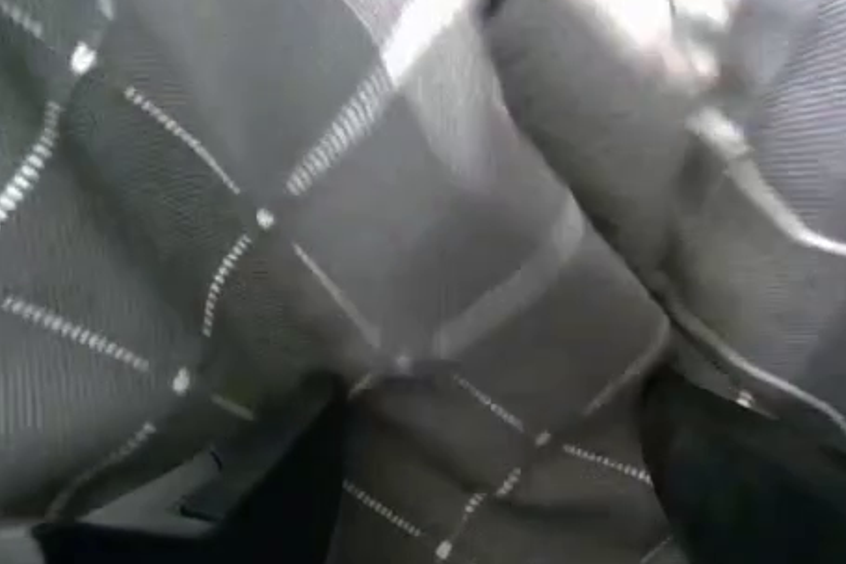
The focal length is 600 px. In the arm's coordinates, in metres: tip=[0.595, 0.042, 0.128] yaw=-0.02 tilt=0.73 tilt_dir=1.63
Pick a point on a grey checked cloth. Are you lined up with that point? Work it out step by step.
Grey checked cloth: at (486, 497)
Going straight down, the gripper lands at: (492, 402)
Gap right in the image ~ -0.002 m
Gap up in the image ~ -0.016 m
Image right, in the arm's axes = (cos(yaw), sin(yaw)) = (cos(-0.02), sin(-0.02)) = (1.000, -0.020)
Image up, in the arm's axes = (-sin(yaw), cos(yaw)) = (0.020, 1.000)
Move = gap right * image right + gap up * image up = -0.002 * (1.000, -0.020) + (-0.016) * (0.020, 1.000) = (-0.002, -0.016) m
Goal = tip + move = (0.595, 0.042) + (-0.002, -0.016) = (0.593, 0.026) m
Distance to move = sqrt((-0.002)**2 + (-0.016)**2) = 0.016 m
Lined up (within 0.02 m)? 0.016 < 0.02, so yes
